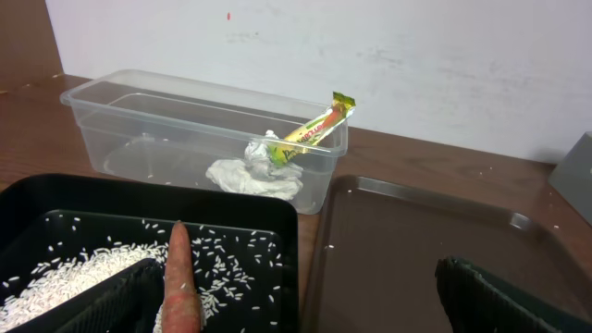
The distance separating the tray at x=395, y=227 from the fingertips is 12.2 inches.
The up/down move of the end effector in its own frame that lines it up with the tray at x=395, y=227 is 6.3 inches down.
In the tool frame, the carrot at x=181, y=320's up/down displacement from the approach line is 4.6 inches down.
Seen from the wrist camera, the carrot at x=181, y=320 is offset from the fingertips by 3.2 inches to the left.
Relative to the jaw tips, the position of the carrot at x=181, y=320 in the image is lower.
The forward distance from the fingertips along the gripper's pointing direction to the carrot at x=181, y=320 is 2.8 inches.
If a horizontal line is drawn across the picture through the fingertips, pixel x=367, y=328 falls below it.
